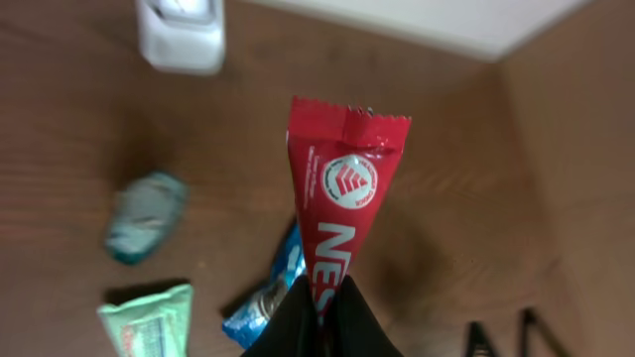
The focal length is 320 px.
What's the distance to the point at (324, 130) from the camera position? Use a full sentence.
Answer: From the lens, the point at (324, 130) is about 8.0 centimeters away.
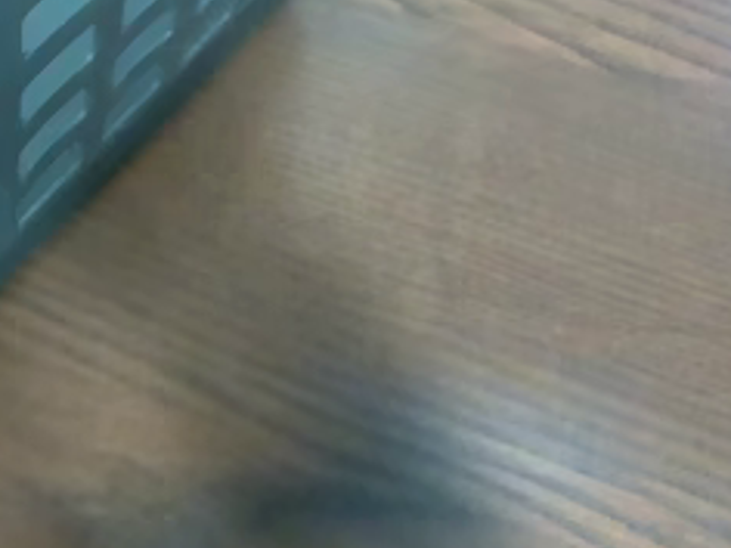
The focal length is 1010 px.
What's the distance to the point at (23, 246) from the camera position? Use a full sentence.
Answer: From the lens, the point at (23, 246) is about 27.6 centimeters away.
